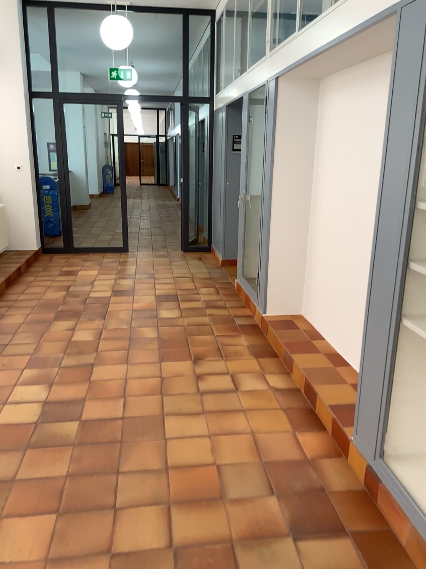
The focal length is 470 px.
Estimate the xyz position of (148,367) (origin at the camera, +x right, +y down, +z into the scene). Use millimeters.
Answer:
(-474, 660, 3520)

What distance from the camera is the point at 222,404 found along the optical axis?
301 centimetres

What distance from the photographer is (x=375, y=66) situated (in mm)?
2908

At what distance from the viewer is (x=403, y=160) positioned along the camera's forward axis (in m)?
1.97

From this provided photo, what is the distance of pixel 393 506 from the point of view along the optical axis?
6.68 feet

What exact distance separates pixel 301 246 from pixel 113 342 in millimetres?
1878

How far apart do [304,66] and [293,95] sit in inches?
13.7

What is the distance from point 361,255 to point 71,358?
2.27 metres

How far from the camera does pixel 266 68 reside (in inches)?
147

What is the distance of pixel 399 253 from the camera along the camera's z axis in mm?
2057

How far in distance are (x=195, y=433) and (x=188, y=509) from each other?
0.58 meters

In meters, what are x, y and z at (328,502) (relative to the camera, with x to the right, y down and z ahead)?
(0.54, 1.04, 2.19)

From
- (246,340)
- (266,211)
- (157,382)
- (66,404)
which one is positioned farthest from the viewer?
(266,211)

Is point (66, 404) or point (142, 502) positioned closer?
point (142, 502)

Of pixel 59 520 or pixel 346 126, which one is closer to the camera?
pixel 59 520

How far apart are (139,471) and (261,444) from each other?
0.68m

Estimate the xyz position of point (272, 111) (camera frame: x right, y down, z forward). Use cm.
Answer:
(53, -146, 413)

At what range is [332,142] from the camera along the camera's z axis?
3.66m

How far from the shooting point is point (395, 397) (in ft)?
7.35

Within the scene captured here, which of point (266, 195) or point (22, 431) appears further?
point (266, 195)

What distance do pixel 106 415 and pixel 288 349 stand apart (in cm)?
156

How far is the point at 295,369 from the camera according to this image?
3.39 m

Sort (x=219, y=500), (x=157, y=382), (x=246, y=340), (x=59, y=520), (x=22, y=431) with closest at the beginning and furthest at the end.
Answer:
(x=59, y=520), (x=219, y=500), (x=22, y=431), (x=157, y=382), (x=246, y=340)
